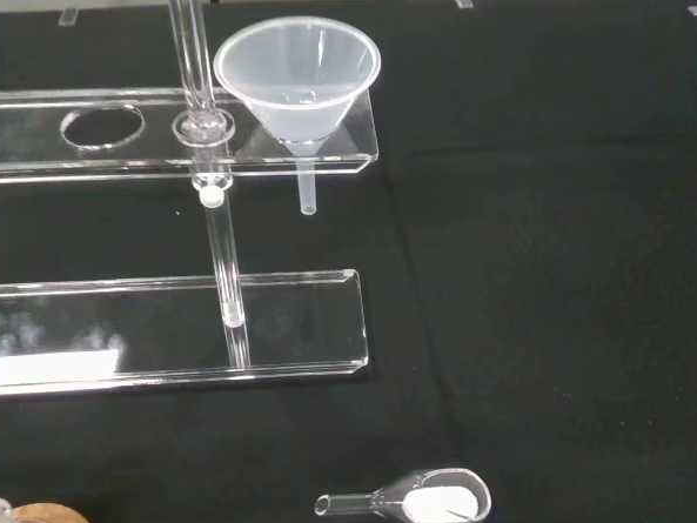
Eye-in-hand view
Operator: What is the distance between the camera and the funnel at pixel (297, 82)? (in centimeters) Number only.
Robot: 42.8
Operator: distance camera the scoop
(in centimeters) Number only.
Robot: 44.9
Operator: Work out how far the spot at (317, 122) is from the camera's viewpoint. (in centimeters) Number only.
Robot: 38.7
